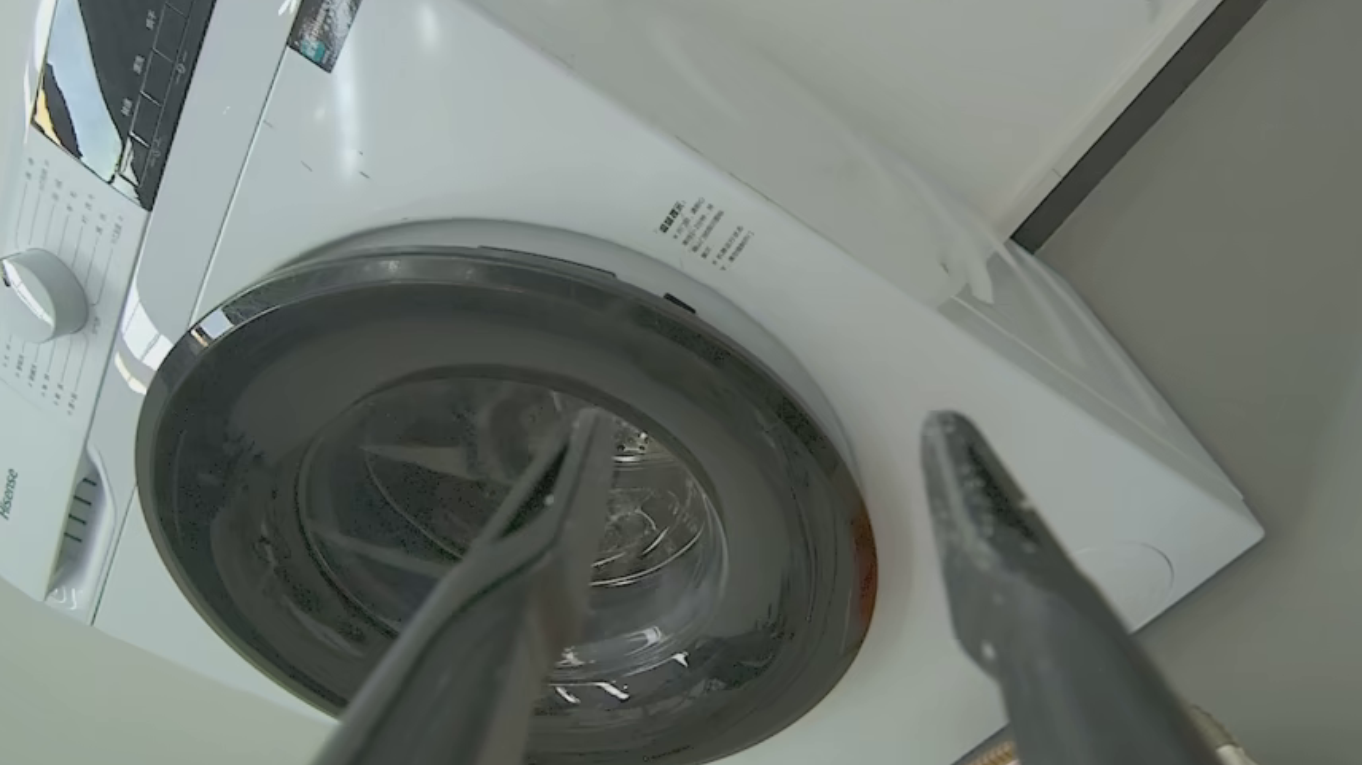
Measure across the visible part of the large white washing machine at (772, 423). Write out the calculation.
Actual size ≈ 85.4 cm
Edge pixels: (17, 138), (1196, 584)
Size in the image = √((1196 - 17)² + (584 - 138)²) = 1261 px
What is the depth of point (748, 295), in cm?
46.9
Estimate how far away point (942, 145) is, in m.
1.07
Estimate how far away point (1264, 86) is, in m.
0.89
